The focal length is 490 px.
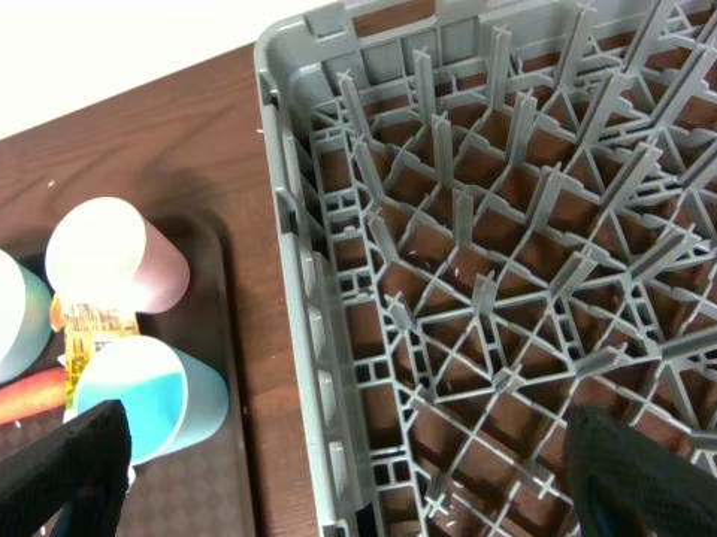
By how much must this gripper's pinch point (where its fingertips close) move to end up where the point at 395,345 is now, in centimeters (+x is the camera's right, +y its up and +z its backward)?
(2.7, -1.9, -24.3)

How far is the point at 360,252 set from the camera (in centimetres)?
37.0

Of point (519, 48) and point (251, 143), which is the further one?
point (251, 143)

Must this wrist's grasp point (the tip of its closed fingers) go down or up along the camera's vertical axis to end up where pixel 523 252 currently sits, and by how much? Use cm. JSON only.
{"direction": "up", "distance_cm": 4.6}

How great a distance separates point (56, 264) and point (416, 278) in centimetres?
25.2

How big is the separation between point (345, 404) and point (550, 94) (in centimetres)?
28.1

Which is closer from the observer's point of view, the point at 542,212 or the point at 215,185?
the point at 542,212

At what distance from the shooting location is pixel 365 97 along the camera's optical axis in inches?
15.74

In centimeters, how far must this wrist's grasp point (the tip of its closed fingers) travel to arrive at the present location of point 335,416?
18.9

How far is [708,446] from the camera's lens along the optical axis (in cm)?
28.0

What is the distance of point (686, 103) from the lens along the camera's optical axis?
1.122 feet

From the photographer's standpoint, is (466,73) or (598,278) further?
(466,73)

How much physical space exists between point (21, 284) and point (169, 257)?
132 millimetres

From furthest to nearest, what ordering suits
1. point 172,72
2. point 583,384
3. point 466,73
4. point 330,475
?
point 172,72 → point 466,73 → point 583,384 → point 330,475

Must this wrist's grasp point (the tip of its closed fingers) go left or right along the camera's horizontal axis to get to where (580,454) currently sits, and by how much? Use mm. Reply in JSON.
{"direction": "right", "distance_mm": 41}

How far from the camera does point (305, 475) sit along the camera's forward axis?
340 millimetres

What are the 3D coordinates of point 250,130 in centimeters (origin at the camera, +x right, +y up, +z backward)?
(-9.8, 12.6, -43.9)

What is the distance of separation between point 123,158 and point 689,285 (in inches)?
18.75

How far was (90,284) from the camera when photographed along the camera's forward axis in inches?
13.41

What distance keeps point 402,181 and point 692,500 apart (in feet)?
1.108

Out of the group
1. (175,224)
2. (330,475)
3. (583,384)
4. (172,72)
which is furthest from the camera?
(172,72)

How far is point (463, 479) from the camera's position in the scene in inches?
12.30

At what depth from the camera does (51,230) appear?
44.9 centimetres

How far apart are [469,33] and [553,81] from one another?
7.4cm

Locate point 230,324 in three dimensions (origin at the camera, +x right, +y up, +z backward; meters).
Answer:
(-0.101, -0.044, -0.384)

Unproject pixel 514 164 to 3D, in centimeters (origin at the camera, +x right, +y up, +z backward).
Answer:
(11.5, 7.6, -35.7)

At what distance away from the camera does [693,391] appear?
0.299 metres
